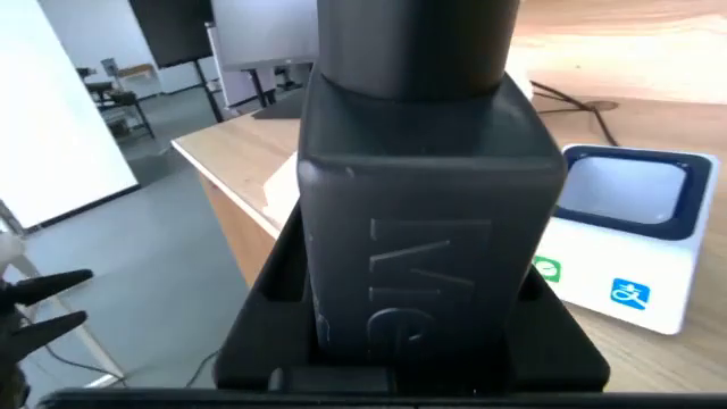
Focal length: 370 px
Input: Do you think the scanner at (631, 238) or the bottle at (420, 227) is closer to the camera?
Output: The bottle.
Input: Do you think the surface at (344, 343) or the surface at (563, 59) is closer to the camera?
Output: The surface at (344, 343).
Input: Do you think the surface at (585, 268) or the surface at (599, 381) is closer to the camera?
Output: The surface at (599, 381).
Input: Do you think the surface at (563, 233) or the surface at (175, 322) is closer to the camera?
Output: The surface at (563, 233).
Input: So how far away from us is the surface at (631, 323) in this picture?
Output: 22.9 centimetres.
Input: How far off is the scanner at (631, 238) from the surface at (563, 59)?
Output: 48.0 centimetres.
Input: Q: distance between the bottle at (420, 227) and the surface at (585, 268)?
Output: 22.7 centimetres.
